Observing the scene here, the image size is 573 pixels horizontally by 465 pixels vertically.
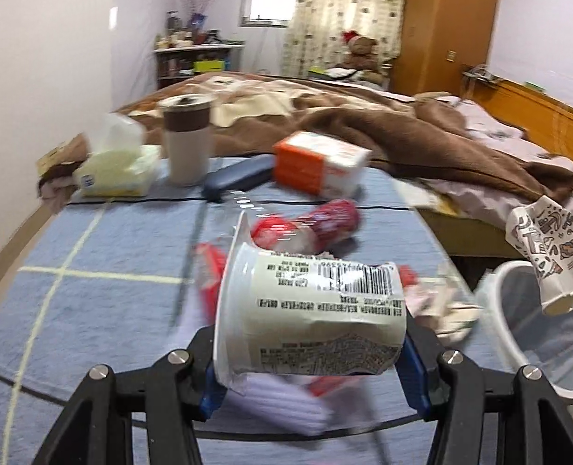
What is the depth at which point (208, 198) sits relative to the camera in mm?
407

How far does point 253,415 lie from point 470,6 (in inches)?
99.20

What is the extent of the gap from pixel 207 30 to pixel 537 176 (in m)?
2.795

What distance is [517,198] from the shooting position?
650 millimetres

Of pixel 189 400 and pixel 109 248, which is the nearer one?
pixel 189 400

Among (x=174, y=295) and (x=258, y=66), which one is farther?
(x=258, y=66)

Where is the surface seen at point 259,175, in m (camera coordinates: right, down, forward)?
(-0.043, -0.089, 0.447)

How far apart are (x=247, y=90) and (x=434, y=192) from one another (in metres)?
0.696

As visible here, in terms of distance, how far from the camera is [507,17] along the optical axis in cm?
115.9

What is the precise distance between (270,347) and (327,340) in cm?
1.7

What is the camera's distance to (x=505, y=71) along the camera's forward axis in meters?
1.345

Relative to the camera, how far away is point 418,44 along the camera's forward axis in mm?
1713

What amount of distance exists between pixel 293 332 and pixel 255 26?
9.463 feet

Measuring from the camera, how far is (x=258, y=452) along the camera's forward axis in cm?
16.0

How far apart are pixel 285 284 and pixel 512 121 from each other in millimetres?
1927

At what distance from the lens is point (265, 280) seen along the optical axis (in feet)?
0.289

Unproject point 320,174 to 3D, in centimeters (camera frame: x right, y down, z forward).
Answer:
(4.9, -8.6, 41.7)

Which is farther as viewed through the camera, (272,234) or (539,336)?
(539,336)

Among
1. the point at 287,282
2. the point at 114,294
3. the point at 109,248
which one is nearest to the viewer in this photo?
the point at 287,282

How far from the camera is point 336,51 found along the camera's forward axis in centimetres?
226.7

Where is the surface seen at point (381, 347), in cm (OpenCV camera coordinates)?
(2.9, 3.6, 8.1)

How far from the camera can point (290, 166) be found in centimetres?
43.5

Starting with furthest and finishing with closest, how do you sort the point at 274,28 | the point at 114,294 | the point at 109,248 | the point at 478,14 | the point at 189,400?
the point at 274,28, the point at 478,14, the point at 109,248, the point at 114,294, the point at 189,400
